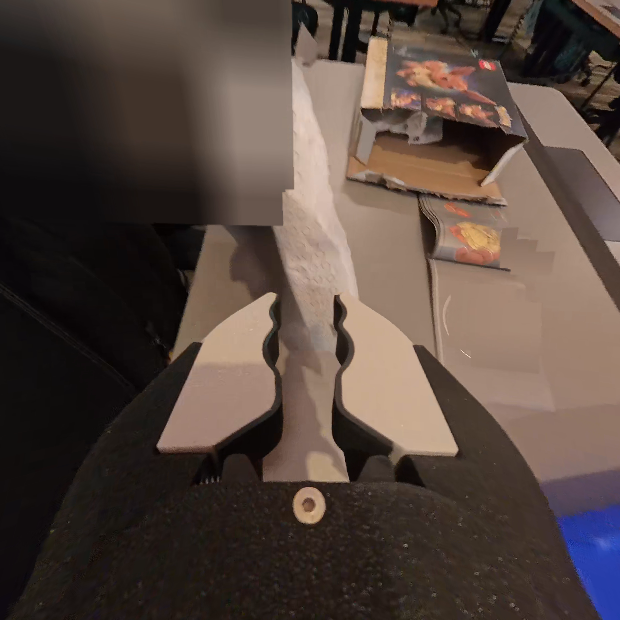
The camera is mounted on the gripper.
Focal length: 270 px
<question>Depth estimate for the spot at pixel column 431, row 363, please. Report lengths in centimetres. Reply in plain English.</question>
<answer>Measured from the camera, the spot at pixel column 431, row 363 is 8.7 centimetres away.</answer>
<question>The spot at pixel column 506, row 451 closer than 4 centimetres to the lens? Reply YES or NO.</question>
<answer>NO</answer>
<question>Which is the closer of the two, the spot at pixel column 117, row 242 or the spot at pixel column 454, row 178? Reply in plain English.</question>
<answer>Between the spot at pixel column 117, row 242 and the spot at pixel column 454, row 178, the lens is nearest to the spot at pixel column 117, row 242.</answer>
<question>What distance separates the spot at pixel column 253, row 341 from the spot at pixel column 431, row 363? Report lengths in centimetres. Reply in plain English.</question>
<answer>Going straight from the spot at pixel column 253, row 341 to the spot at pixel column 431, row 363 covers 5.9 centimetres.</answer>
<question>Depth to the spot at pixel column 586, row 453, please. Report lengths in centimetres. Reply in plain English.</question>
<answer>The distance between the camera and the spot at pixel column 586, row 453 comes out to 27.8 centimetres.</answer>
<question>i need the depth for the spot at pixel column 253, row 341
Report lengths in centimetres. Reply in plain English.</question>
<answer>The spot at pixel column 253, row 341 is at a depth of 9.4 centimetres.</answer>
<question>Compute the depth of the spot at pixel column 416, row 136 in camera coordinates. Report lengths in centimetres. Reply in plain English.</question>
<answer>The spot at pixel column 416, row 136 is at a depth of 51.2 centimetres.</answer>
<question>Kindly provide the distance between the spot at pixel column 416, row 136 and the spot at pixel column 506, row 451. Report lengths in centimetres. Reply in plain English.</question>
<answer>A string stretched from the spot at pixel column 416, row 136 to the spot at pixel column 506, row 451 would measure 58.8 centimetres.</answer>
